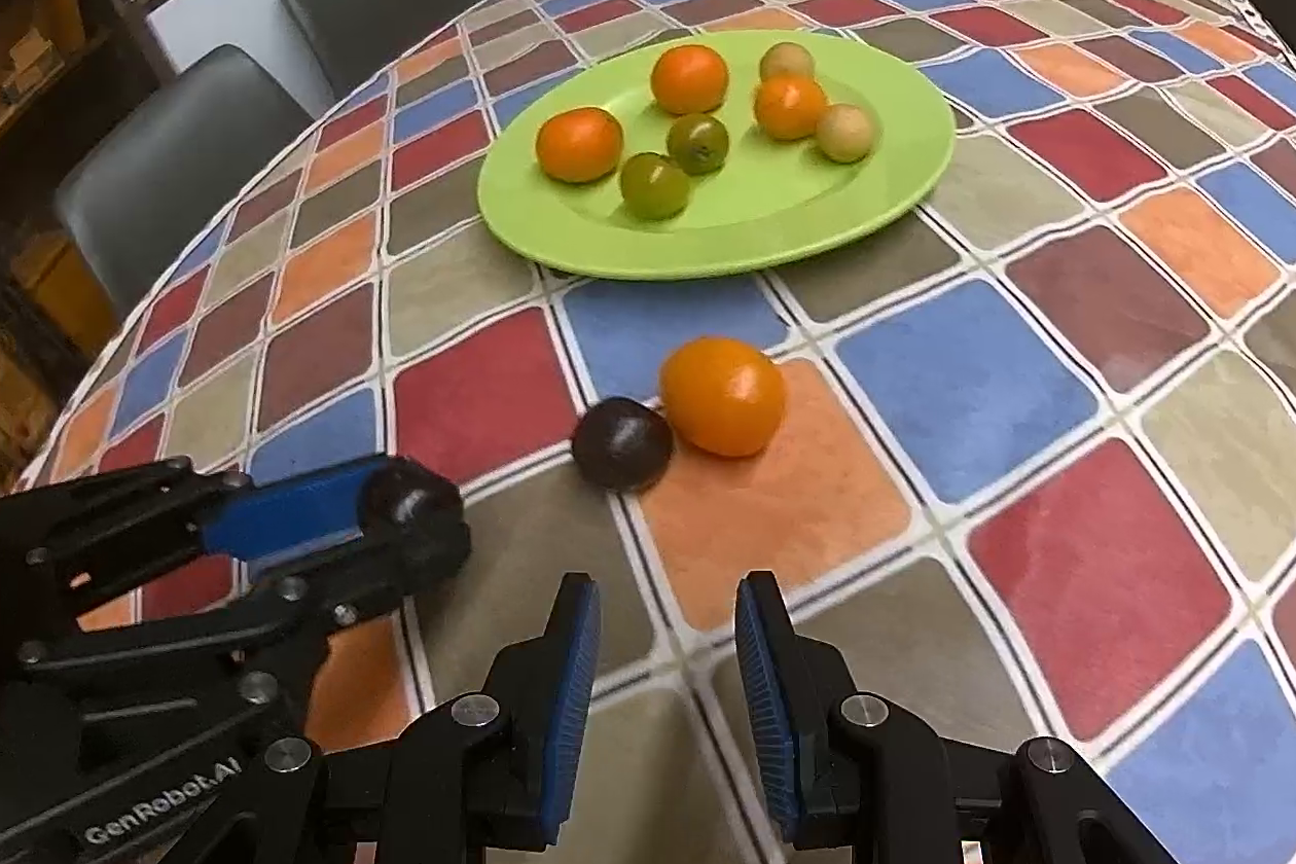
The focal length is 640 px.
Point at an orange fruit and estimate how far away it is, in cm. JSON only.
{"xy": [722, 395], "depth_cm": 17.0}
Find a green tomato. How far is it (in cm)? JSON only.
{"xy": [654, 186], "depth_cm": 23.7}
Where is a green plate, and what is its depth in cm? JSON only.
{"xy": [780, 205], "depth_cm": 24.3}
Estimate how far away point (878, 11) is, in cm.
36.9
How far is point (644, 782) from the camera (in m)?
0.138
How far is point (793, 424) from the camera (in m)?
0.189
